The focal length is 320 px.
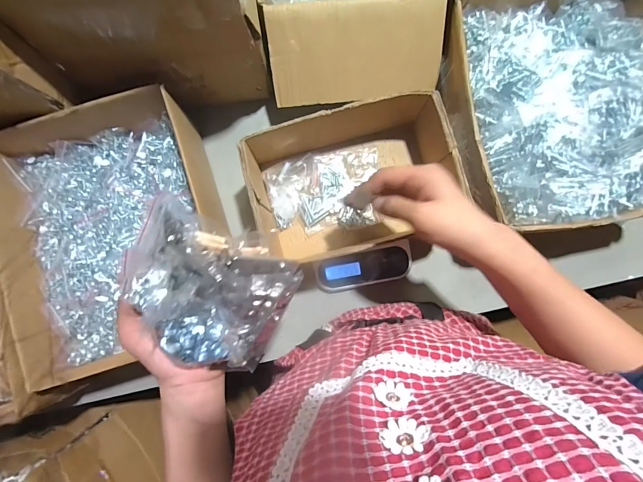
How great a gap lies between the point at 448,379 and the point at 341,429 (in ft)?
0.33

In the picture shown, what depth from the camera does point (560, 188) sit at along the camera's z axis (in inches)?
15.11

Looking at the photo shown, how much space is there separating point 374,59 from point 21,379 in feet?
1.89

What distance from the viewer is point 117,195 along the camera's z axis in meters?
0.45

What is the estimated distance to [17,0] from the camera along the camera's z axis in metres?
0.31

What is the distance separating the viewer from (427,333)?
11.65 inches

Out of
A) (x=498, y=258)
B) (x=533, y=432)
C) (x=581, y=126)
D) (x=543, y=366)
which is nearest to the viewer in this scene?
(x=533, y=432)

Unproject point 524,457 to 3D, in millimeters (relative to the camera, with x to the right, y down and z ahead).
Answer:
(100, 106, 157)

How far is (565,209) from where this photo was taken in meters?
0.39

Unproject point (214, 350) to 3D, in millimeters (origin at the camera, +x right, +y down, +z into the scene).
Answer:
(-93, 95, 278)

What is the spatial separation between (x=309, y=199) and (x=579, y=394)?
34.8cm

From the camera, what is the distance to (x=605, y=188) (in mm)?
381

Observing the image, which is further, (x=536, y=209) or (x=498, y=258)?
(x=536, y=209)

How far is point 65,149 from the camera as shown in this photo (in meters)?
0.43

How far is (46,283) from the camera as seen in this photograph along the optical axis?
398 mm

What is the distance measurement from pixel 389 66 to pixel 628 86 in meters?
0.28

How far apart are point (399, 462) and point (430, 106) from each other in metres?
0.37

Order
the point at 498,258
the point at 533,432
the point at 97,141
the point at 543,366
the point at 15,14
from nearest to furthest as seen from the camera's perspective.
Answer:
the point at 533,432
the point at 543,366
the point at 498,258
the point at 15,14
the point at 97,141

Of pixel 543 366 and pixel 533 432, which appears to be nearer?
pixel 533 432

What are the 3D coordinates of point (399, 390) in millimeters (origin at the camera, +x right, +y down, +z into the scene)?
(57, 110, 235)

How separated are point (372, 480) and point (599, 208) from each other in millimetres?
401

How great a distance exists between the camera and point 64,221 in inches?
16.55

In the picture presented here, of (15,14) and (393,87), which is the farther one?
(393,87)
